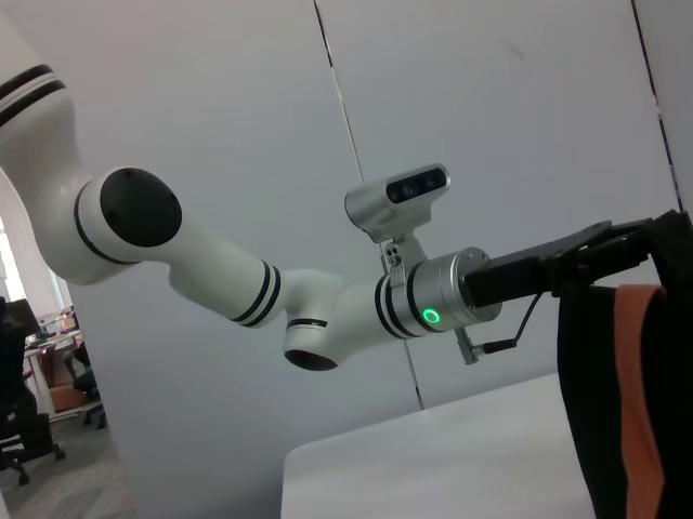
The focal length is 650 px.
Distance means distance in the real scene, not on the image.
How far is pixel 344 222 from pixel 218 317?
203mm

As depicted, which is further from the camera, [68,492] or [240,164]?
[68,492]

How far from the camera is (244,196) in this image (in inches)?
32.98

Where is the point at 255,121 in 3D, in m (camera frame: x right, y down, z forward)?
(-0.125, -0.177, 0.833)

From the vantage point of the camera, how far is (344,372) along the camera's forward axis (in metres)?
0.854

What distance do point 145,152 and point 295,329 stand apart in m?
0.384

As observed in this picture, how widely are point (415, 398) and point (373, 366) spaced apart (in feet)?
0.237

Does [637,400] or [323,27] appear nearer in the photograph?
[637,400]

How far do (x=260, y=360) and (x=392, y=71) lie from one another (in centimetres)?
40.8

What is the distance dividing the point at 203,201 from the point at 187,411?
0.881 feet

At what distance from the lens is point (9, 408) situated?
3.567 metres

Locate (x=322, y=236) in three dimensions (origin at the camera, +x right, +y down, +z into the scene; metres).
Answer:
(-0.041, -0.032, 0.849)

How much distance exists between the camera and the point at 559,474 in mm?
591

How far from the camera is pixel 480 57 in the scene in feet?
2.790

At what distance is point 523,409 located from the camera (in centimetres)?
76.7

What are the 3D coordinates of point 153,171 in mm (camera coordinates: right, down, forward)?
(-252, -113, 827)

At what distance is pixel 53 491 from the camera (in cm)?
312.5

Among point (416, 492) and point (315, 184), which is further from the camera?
point (315, 184)

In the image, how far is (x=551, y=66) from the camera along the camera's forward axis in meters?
0.857

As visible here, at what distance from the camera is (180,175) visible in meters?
0.830

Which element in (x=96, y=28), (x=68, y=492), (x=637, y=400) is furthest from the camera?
(x=68, y=492)

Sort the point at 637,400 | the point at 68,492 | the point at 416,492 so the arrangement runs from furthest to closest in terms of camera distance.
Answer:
the point at 68,492
the point at 416,492
the point at 637,400

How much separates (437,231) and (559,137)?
201 mm
